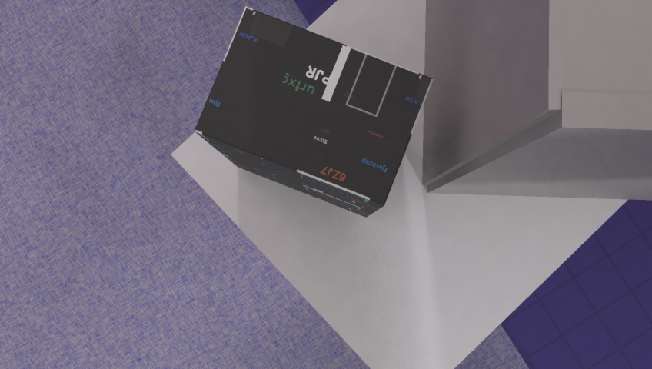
**Question:** The box at (x=312, y=112) to the point at (x=393, y=289), how far? (in centimeters) No need to be exact.
**Answer:** Best guess: 18 centimeters.

**Question:** Which is further off, the point at (x=128, y=61) or the box at (x=312, y=112)?
**Answer:** The farther one is the point at (x=128, y=61).

**Question:** Compute the depth of the point at (x=142, y=14) in camera coordinates. (in centimeters) No need to be exact.
**Answer:** Its depth is about 123 centimeters.

**Question:** What's farther from the viewpoint: the point at (x=393, y=289) or the point at (x=356, y=98)?
**Answer:** The point at (x=393, y=289), by depth.

